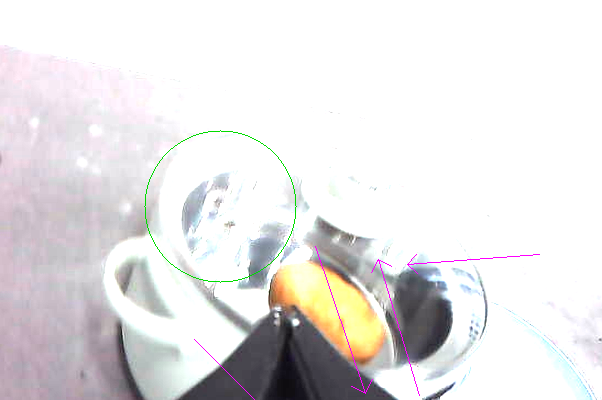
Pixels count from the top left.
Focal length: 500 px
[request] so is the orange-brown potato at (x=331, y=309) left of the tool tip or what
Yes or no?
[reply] No
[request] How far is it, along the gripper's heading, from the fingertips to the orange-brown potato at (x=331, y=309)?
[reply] 18.9 cm
